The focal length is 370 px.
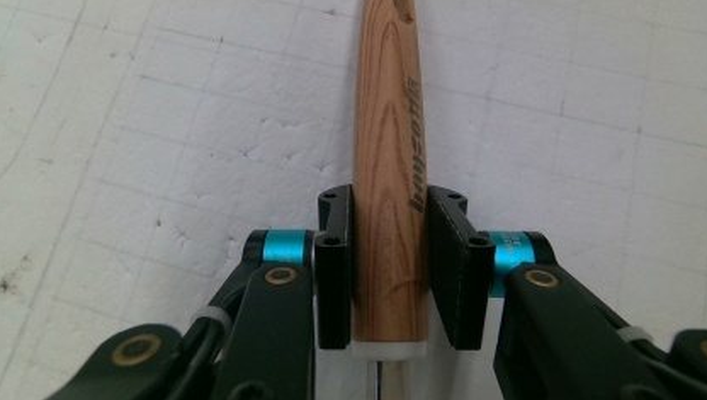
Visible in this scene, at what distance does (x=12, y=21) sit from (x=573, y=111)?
0.666ft

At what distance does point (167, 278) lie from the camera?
11.6 centimetres

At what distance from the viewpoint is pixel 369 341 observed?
0.247 feet

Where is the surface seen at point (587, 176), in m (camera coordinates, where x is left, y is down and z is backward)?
(-0.073, -0.007, -0.115)

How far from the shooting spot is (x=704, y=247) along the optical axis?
0.109m

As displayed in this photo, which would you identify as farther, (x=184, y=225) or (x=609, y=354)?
(x=184, y=225)

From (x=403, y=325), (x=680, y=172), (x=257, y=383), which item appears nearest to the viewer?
(x=257, y=383)

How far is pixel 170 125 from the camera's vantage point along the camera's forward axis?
126 millimetres

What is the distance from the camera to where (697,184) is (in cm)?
11.3

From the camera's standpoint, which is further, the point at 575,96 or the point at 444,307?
the point at 575,96

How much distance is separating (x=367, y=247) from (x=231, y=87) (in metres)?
0.082

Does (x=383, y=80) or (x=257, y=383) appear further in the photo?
(x=383, y=80)

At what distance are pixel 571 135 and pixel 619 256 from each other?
0.040 metres

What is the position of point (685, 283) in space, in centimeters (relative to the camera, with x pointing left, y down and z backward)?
(-9.8, 2.5, -10.8)

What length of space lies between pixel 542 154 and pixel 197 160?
4.43 inches

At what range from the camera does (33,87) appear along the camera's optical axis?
0.132 meters

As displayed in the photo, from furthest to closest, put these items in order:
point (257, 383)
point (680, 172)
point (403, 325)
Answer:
point (680, 172) → point (403, 325) → point (257, 383)

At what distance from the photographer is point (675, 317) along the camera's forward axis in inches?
4.19

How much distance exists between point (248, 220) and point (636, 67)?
0.448 feet

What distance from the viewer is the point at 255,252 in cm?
7.6

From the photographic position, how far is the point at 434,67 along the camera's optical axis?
12.5 centimetres

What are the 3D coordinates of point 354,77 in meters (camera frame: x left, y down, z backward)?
(0.000, -0.042, -0.125)

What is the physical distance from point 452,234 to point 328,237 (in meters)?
0.025
